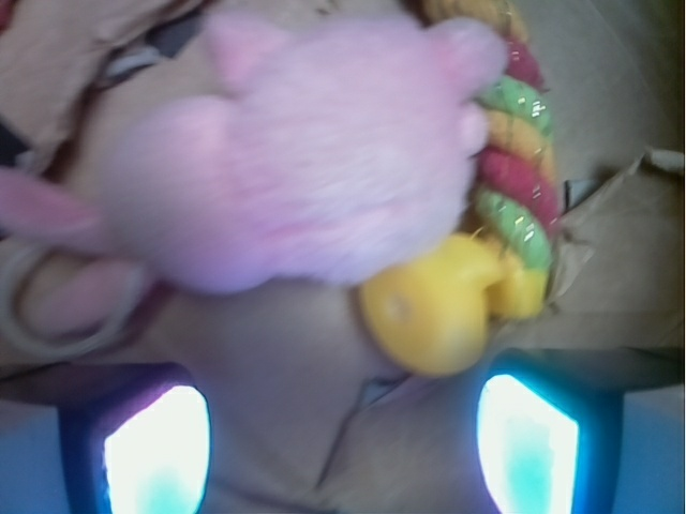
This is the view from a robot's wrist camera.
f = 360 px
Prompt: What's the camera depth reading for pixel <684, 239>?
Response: Approximately 99 mm

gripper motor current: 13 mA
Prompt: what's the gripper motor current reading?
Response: 13 mA

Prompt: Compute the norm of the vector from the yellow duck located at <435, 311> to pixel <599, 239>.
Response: Approximately 64 mm

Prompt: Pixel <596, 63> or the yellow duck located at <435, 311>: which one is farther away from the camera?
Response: Pixel <596, 63>

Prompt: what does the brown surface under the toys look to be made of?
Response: It looks like cardboard or brown paper.

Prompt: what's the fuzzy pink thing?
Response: It's a plush toy animal.

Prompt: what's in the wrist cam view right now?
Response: A blurry view of a pink stuffed animal, a yellow rubber-duck-like toy and a multicolored twisted rope-like item on a brown, cardboard-like surface, with two brightly lit gripper fingers at the bottom.

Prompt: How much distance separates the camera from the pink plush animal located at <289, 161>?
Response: Approximately 50 mm

